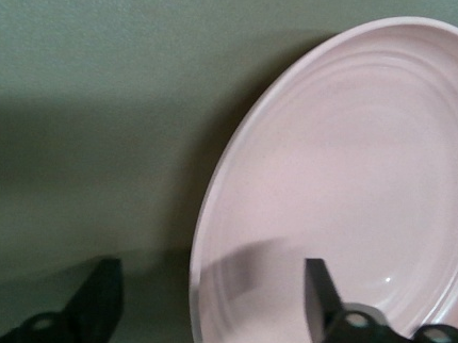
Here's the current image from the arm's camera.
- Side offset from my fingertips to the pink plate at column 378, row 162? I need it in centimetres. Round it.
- Right by 8 cm
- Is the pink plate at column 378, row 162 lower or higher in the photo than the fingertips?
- Higher
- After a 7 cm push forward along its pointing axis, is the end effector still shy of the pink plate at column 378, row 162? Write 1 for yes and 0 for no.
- 0
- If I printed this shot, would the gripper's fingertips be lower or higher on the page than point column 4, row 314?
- Higher
